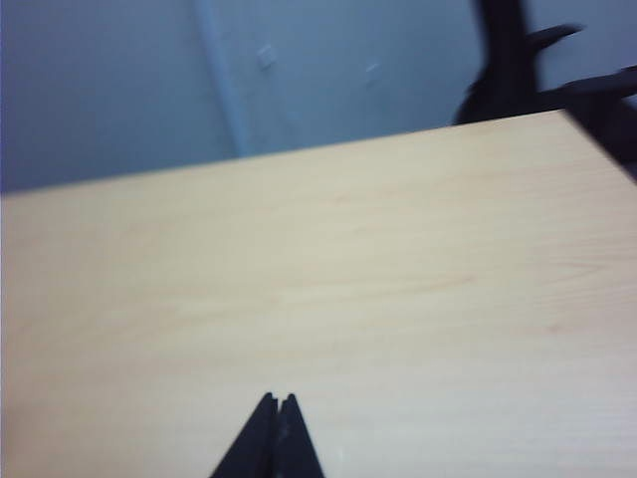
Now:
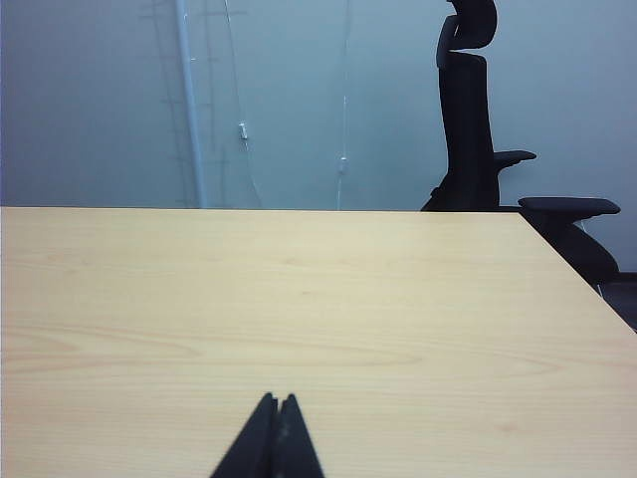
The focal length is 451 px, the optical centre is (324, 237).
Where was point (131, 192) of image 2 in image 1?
[169, 140]
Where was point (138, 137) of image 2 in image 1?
[164, 84]
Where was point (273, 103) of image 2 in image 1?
[289, 22]
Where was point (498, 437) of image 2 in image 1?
[547, 336]
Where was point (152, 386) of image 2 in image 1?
[249, 328]
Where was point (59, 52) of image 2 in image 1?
[70, 10]
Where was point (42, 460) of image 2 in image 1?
[181, 397]
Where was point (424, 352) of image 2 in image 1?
[475, 269]
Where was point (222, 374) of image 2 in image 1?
[303, 311]
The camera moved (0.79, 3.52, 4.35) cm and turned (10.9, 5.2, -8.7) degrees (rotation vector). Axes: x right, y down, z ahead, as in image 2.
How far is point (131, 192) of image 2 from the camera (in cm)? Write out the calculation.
In image 1: (169, 140)
Lens distortion: small
Without the rotation = (169, 140) rotated by (-10.9, -5.2, 8.7) degrees = (137, 200)
Shift in y = 200 - 192 = 8 px, too small to triangulate
Depth by eye ≈ 204.4 cm
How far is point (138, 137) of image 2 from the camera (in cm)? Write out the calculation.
In image 1: (164, 84)
Lens distortion: small
Without the rotation = (164, 84) rotated by (-10.9, -5.2, 8.7) degrees = (144, 146)
Shift in y = 146 - 137 = 9 px, too small to triangulate
Depth by eye ≈ 195.0 cm
